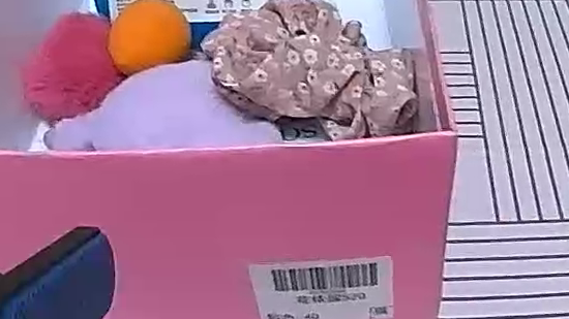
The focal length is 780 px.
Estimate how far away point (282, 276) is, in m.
0.264
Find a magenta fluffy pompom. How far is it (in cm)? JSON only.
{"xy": [68, 69], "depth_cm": 38.1}
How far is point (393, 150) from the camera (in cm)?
23.4
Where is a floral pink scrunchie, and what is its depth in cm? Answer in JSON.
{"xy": [311, 69], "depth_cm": 33.4}
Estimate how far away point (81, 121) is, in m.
0.347
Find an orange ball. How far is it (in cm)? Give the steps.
Position in the image: (148, 35)
Edge pixels: (108, 45), (186, 22)
Apparent span = sqrt((186 - 108)**2 + (45 - 22)**2) = 81 px
Physical span ~ 4.1 cm
Depth = focal length * physical span / apparent span = 780 * 4.1 / 81 = 39.5 cm
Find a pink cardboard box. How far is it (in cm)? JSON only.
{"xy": [177, 234], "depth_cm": 24.8}
